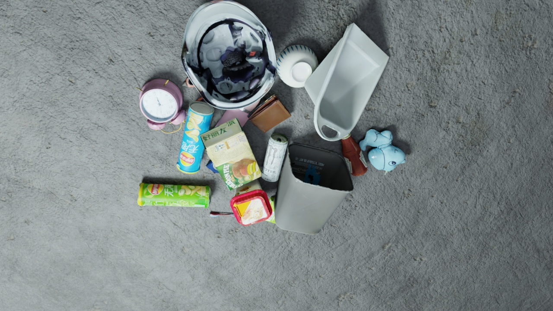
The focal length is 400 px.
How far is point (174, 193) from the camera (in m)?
1.211
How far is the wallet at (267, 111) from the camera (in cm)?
113.9
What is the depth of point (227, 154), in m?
1.114
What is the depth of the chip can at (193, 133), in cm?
114.4
